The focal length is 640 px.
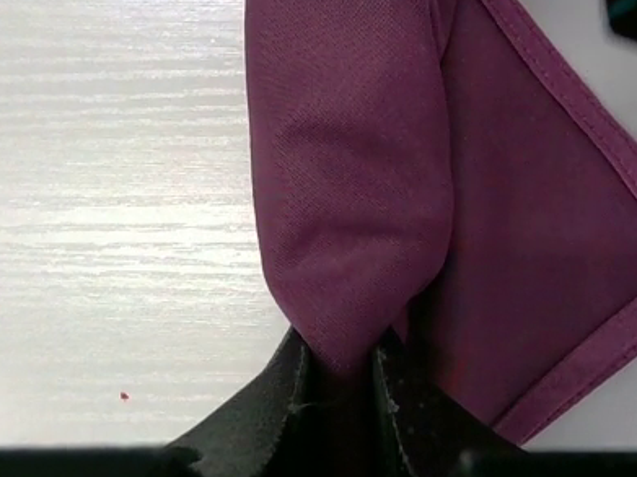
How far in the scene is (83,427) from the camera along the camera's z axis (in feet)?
0.558

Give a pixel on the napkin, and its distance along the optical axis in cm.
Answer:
[354,155], 12.4 cm

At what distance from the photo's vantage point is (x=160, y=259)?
16.0cm

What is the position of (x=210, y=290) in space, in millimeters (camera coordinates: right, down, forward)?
(-26, 13, 160)

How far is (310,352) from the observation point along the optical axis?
0.127 meters

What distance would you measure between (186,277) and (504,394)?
0.084 meters

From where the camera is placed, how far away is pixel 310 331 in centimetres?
12.3

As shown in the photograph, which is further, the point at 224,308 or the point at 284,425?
the point at 224,308

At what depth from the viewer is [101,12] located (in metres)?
0.151

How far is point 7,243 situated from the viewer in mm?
163

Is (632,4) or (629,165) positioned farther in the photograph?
(629,165)

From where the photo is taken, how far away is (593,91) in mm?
141

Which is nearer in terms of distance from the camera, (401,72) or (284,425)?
(284,425)

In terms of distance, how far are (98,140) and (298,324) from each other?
7.1cm

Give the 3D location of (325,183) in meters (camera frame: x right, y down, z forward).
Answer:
(0.001, -0.011, 0.123)

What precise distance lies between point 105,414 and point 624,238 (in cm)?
13.8

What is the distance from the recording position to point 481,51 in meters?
0.142

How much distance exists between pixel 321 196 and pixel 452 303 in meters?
0.048
